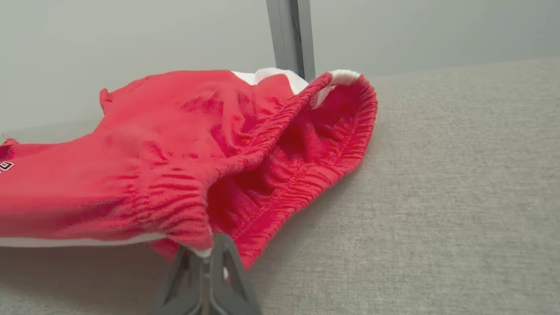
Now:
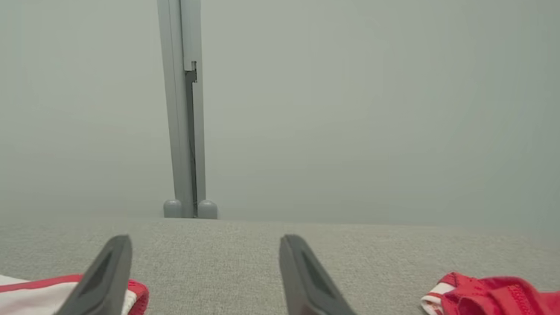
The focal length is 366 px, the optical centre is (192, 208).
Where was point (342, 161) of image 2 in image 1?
out of view
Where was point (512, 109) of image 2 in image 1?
out of view
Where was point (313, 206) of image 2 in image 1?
[457, 68]
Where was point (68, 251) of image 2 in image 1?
hidden
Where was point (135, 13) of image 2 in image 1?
out of view
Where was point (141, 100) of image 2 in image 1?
out of view
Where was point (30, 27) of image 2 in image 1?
out of view
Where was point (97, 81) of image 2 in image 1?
out of view
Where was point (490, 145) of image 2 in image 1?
out of view
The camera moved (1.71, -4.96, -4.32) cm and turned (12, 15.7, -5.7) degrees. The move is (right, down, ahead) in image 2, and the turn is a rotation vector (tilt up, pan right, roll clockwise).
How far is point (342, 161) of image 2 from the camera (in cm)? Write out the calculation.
Match in image 1: out of view, so can't triangulate
Depth ~ 67.5 cm
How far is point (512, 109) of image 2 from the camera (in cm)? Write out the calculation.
Match in image 1: out of view, so can't triangulate
Depth ~ 58.6 cm
